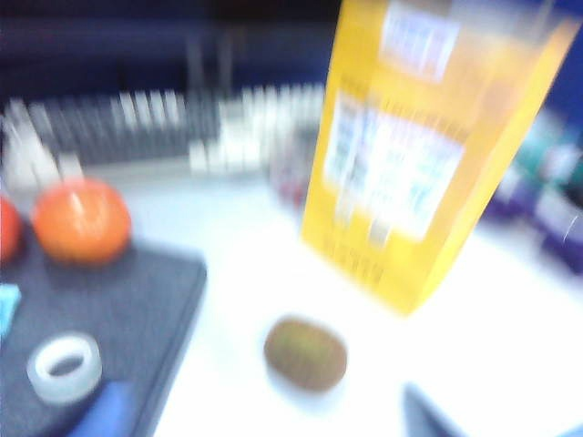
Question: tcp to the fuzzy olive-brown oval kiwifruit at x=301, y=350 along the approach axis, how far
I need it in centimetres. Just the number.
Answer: 17.0

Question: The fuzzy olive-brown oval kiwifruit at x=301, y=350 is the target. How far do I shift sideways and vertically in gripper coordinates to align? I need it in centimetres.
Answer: right 0.9, down 16.8

